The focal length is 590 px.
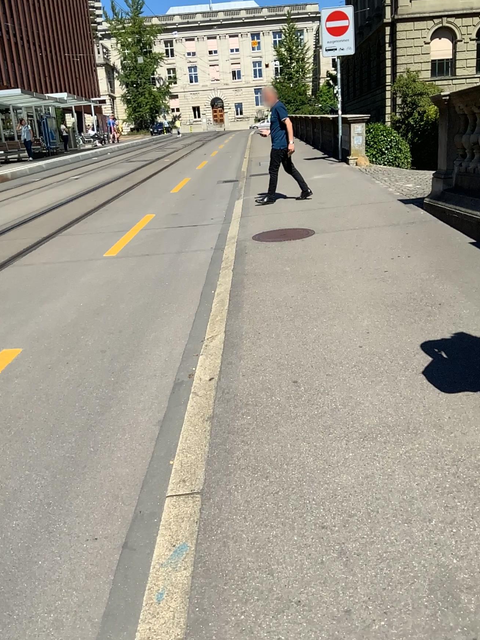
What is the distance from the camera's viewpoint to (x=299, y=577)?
1844 millimetres

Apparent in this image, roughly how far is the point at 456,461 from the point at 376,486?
352 mm

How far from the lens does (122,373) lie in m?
3.74

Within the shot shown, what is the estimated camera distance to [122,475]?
264cm

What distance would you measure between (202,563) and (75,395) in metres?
1.79

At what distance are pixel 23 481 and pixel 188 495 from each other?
0.85 metres

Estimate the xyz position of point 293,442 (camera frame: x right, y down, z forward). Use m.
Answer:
(0.23, 0.53, 2.57)

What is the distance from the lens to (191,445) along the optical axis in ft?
8.76

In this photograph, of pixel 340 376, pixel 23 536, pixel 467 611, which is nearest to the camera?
pixel 467 611

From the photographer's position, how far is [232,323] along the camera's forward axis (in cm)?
406

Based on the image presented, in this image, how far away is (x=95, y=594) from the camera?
6.54 feet

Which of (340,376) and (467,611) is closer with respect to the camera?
(467,611)

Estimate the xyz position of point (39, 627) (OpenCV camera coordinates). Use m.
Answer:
(-0.63, 0.97, 1.89)

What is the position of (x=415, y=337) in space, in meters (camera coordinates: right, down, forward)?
(1.06, 0.11, 3.57)

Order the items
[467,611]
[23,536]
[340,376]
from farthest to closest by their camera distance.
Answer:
[340,376] > [23,536] > [467,611]

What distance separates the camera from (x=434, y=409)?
271 cm

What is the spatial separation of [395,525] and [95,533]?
3.70ft

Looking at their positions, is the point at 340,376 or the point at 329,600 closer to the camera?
the point at 329,600

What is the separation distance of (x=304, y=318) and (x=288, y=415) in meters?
1.30

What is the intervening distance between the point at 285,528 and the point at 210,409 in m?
0.99

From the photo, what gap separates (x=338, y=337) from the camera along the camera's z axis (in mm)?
3654

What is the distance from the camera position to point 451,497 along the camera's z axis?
2105 mm
